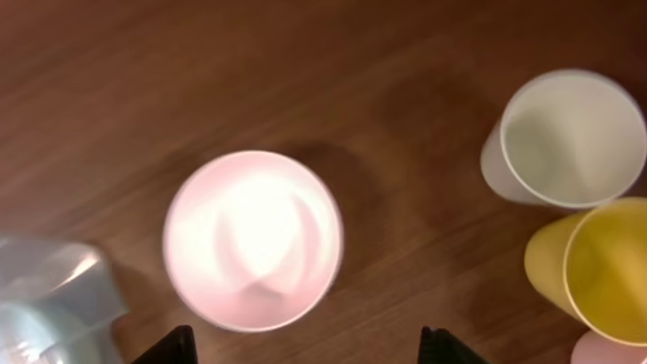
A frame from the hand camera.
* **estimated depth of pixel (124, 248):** 34.0 cm.
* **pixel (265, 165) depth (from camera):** 30.8 cm.
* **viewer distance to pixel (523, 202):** 30.6 cm.
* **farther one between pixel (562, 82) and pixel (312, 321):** Pixel (312, 321).
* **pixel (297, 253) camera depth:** 32.6 cm.
